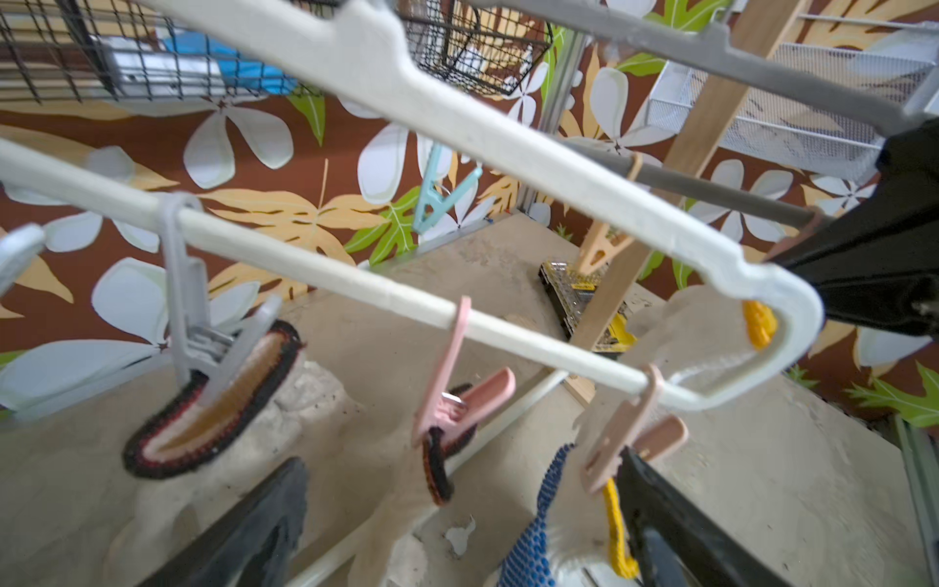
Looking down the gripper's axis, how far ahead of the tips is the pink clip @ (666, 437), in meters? approx. 0.046 m
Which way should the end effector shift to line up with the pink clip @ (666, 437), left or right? right
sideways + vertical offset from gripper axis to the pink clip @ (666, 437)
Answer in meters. right by 0.094 m, then down by 0.040 m
